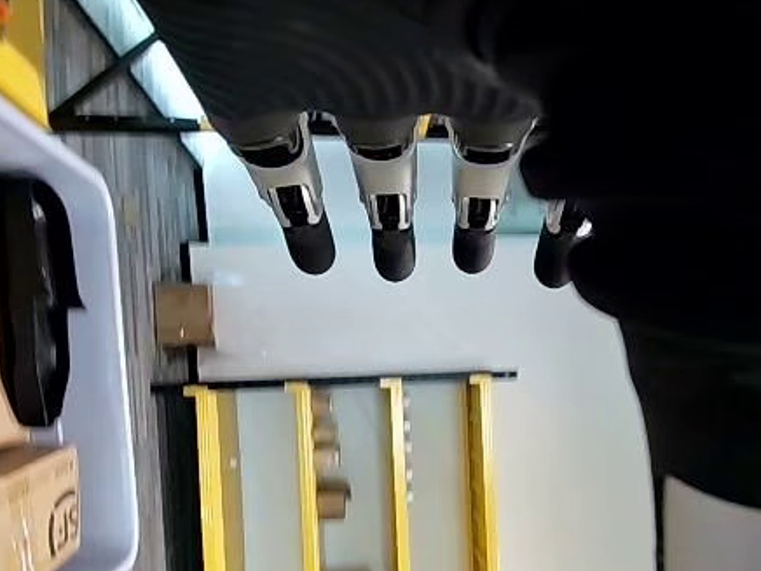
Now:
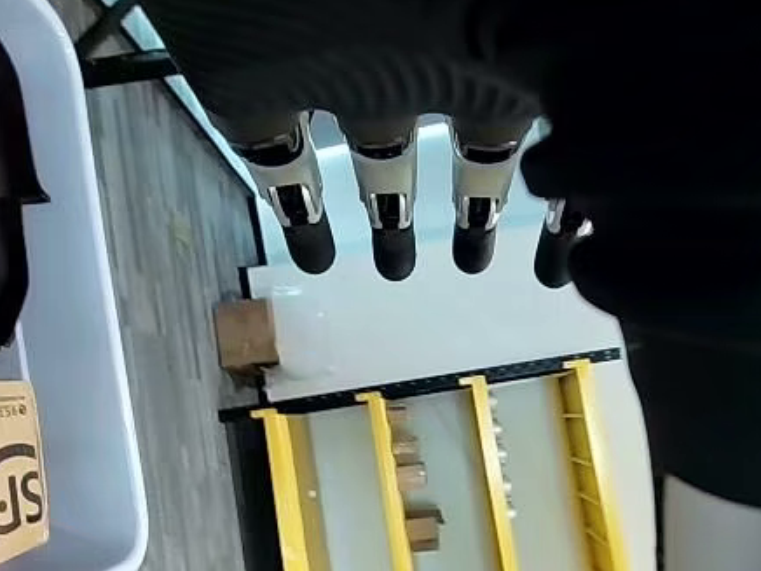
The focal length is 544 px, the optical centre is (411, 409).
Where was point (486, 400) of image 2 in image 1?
[400, 400]
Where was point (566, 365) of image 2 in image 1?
[472, 380]
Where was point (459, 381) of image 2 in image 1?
[380, 382]
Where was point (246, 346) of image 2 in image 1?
[184, 327]
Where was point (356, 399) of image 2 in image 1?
[285, 387]
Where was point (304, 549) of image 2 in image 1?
[222, 512]
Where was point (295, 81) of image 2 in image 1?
on the gripper
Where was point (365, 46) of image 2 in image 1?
on the gripper
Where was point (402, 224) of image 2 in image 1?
on the gripper
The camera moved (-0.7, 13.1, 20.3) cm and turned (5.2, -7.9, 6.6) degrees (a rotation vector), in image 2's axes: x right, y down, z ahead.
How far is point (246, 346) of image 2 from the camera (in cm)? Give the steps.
In image 1: (184, 327)
Lens distortion: small
Without the rotation = (184, 327) rotated by (-5.2, 7.9, -6.6) degrees = (264, 400)
Shift in y = 400 - 346 = 54 px
Pixels from centre = 400 - 409 = -9 px
Depth = (focal length * move down - pixels from centre * move ahead) / shift = (544 * 13.1 - (-9) * 20.3) / 54 = (7126.4 - (-182.7)) / 54 = 7309.1 / 54 = 135.4 cm
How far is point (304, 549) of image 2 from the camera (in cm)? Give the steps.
In image 1: (222, 512)
Lens distortion: small
Without the rotation = (222, 512) rotated by (-5.2, 7.9, -6.6) degrees = (315, 576)
Shift in y = 576 - 549 = 27 px
Pixels from centre = 576 - 409 = 167 px
Depth = (focal length * move down - pixels from centre * move ahead) / shift = (544 * 13.1 - 167 * 20.3) / 27 = (7126.4 - 3390.1) / 27 = 3736.3 / 27 = 138.4 cm
